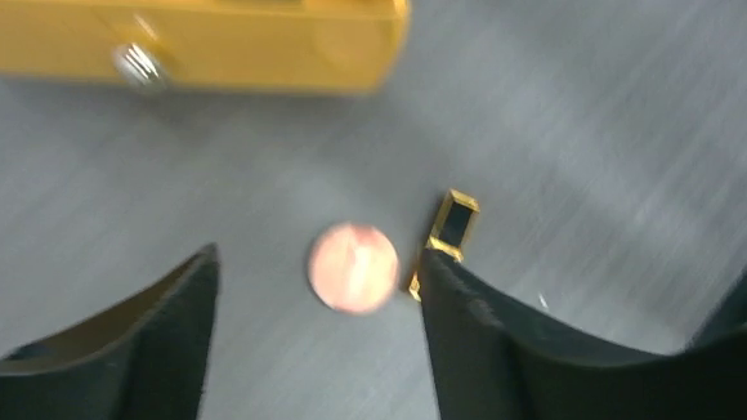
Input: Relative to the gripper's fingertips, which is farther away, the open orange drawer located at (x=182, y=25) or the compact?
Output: The compact
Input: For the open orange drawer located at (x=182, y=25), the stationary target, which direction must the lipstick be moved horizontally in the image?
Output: Left
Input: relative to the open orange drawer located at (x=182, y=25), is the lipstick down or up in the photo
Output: Down
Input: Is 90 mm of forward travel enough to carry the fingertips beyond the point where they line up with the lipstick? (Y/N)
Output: N
